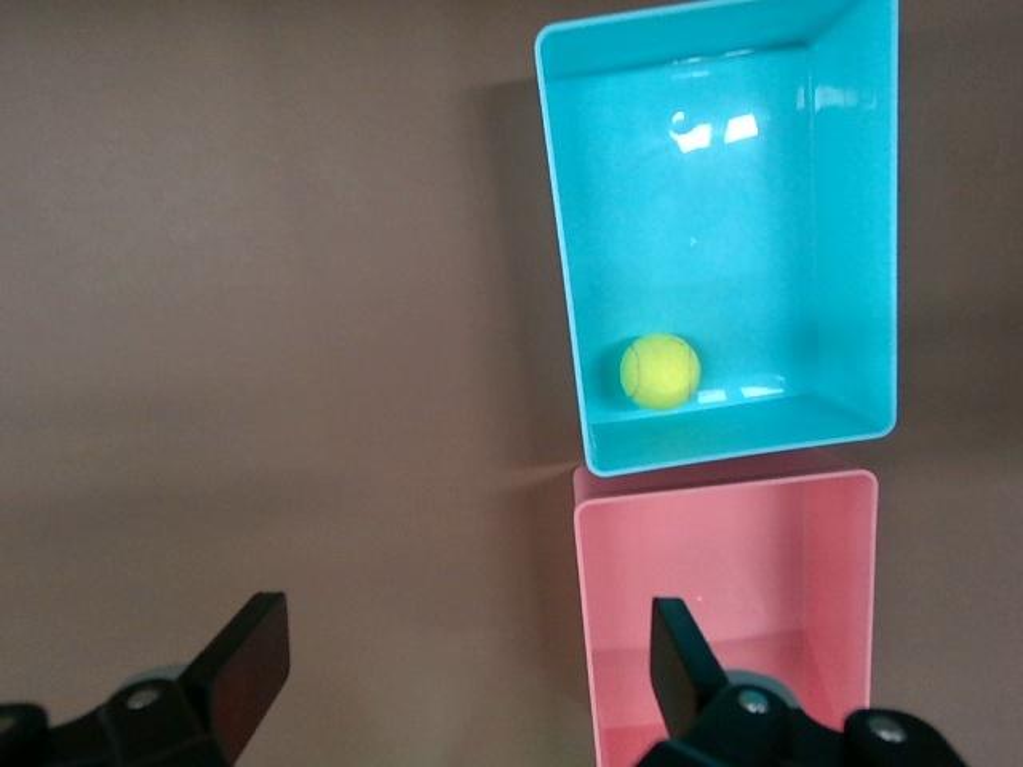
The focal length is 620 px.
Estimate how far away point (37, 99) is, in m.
0.503
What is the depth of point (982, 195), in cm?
52.9
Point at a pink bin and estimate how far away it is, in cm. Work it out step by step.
Pixel: (761, 539)
Edge pixels: (584, 619), (872, 597)
Span in pixels = √((872 − 584)² + (619 − 597)²) = 289 px
Physical span ≈ 26.0 cm
Distance from the camera = focal length × physical span ÷ span in pixels = 620 × 26.0 ÷ 289 = 55.8 cm
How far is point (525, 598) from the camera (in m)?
0.617
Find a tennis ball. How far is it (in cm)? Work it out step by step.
Pixel: (659, 363)
Edge pixels: (620, 372), (699, 372)
Span in pixels = 699 − 620 = 79 px
Physical span ≈ 6.6 cm
Distance from the camera = focal length × physical span ÷ span in pixels = 620 × 6.6 ÷ 79 = 51.8 cm
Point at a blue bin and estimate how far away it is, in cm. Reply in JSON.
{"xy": [720, 131], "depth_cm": 51.8}
